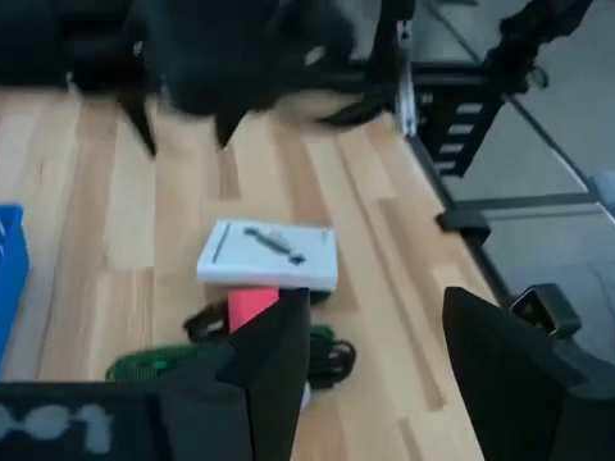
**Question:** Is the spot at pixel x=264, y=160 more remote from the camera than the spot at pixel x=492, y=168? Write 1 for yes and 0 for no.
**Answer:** 0

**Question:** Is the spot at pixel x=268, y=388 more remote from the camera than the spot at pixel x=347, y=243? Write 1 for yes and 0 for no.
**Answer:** 0

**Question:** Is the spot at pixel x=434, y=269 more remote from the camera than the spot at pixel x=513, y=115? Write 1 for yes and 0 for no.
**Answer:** 0

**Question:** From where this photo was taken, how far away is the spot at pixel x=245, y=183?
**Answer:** Somewhere near 18.7 in.

